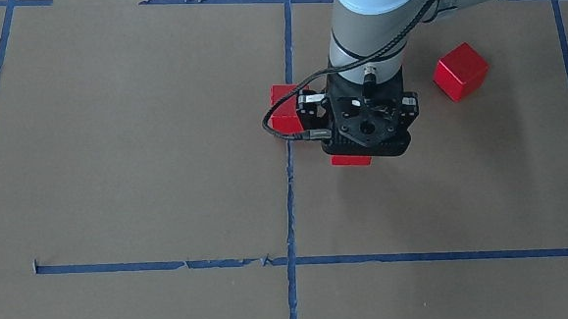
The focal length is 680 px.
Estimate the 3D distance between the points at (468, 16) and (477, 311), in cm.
44.2
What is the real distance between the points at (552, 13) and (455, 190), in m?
0.34
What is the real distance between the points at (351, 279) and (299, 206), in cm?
11.6
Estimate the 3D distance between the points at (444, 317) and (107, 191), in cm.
44.9
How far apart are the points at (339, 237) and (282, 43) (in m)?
0.30
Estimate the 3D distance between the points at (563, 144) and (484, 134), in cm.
10.8
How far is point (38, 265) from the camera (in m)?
0.82
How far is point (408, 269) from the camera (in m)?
0.84
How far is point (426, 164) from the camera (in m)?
0.90
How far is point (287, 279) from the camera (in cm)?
82.0
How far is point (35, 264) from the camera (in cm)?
81.7
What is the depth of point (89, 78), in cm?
92.6
